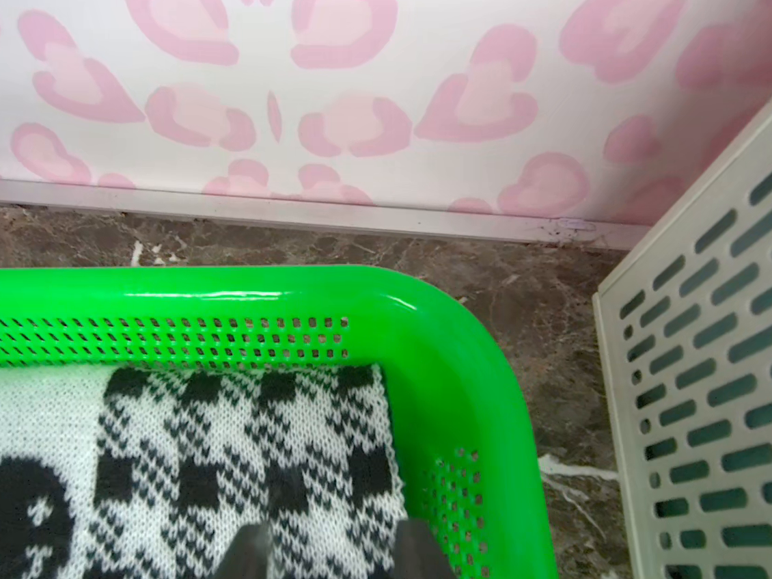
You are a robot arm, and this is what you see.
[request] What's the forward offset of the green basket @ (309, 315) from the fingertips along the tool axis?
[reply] The forward offset of the green basket @ (309, 315) from the gripper's fingertips along the tool axis is 115 mm.
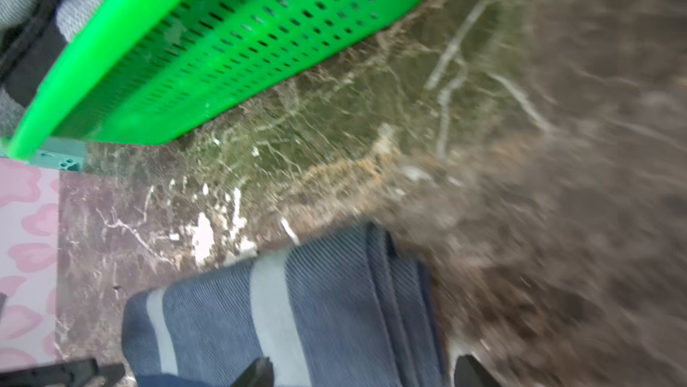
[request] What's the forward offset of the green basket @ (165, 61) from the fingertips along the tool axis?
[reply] The forward offset of the green basket @ (165, 61) from the gripper's fingertips along the tool axis is 86 mm.
